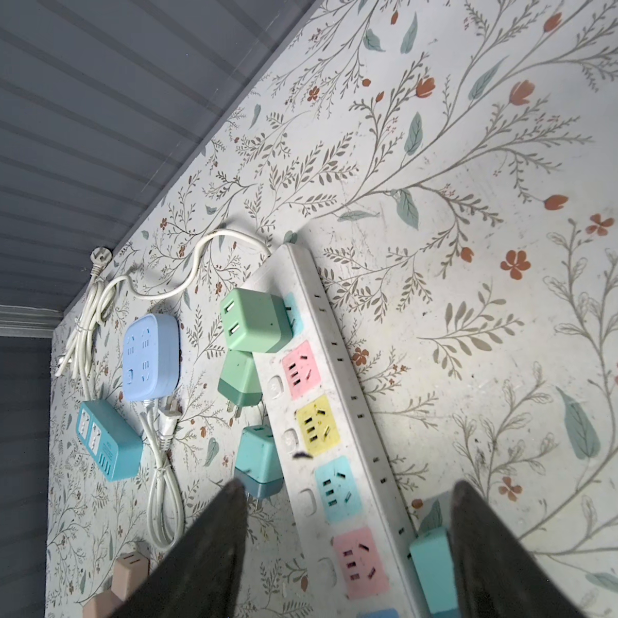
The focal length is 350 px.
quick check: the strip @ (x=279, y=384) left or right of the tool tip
The strip @ (x=279, y=384)? left.
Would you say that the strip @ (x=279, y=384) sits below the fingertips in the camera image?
No.
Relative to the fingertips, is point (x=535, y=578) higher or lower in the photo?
Point (x=535, y=578) is lower in the photo.
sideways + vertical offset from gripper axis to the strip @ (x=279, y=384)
The gripper should go 5.3cm to the left and 9.6cm down.
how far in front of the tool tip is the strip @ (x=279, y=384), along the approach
About 16.2cm.
